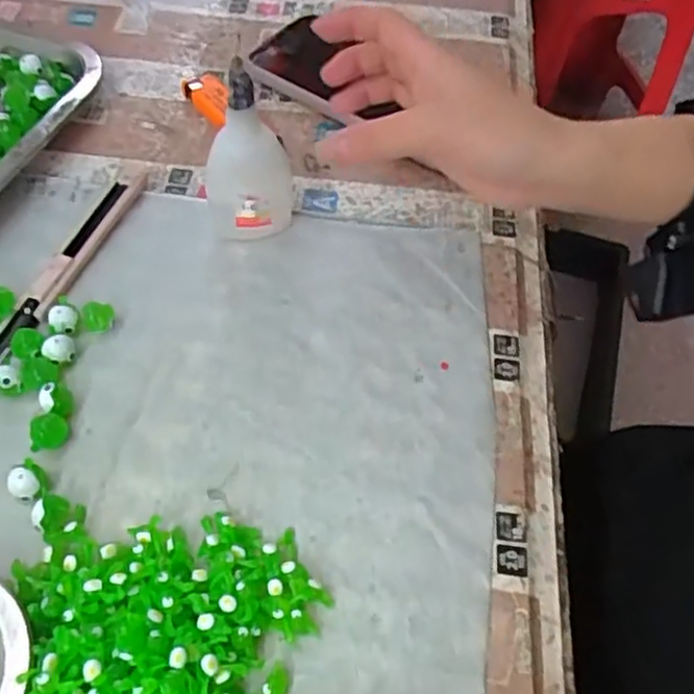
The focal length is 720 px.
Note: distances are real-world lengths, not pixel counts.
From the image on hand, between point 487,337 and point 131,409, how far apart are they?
0.582ft

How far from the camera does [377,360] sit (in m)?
0.36

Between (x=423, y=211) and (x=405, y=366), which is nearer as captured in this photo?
(x=405, y=366)

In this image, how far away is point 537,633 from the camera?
28.7 centimetres

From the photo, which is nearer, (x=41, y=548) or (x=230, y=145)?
(x=41, y=548)

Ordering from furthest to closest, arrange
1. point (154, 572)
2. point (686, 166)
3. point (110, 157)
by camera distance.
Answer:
point (110, 157), point (686, 166), point (154, 572)

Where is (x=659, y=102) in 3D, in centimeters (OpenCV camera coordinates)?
(61.8, -48.4, 144.3)

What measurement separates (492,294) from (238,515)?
0.578 feet

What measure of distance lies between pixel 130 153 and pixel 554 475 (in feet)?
1.01

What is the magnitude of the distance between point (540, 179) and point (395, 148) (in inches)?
2.64

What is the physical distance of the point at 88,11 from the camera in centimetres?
52.2

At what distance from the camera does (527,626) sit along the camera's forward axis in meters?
0.29

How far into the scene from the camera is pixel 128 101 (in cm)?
46.8

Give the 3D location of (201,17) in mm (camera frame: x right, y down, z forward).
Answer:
(-107, -242, 522)

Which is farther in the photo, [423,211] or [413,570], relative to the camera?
[423,211]

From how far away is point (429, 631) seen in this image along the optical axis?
281 mm

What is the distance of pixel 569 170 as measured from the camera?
32.6 cm

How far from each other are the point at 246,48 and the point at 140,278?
0.22 metres

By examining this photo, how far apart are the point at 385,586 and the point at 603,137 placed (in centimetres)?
21.7

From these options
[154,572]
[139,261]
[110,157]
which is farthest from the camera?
[110,157]

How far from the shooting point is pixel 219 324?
368 millimetres

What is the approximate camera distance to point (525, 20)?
0.54 metres

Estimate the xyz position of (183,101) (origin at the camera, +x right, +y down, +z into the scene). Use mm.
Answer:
(-107, -161, 469)
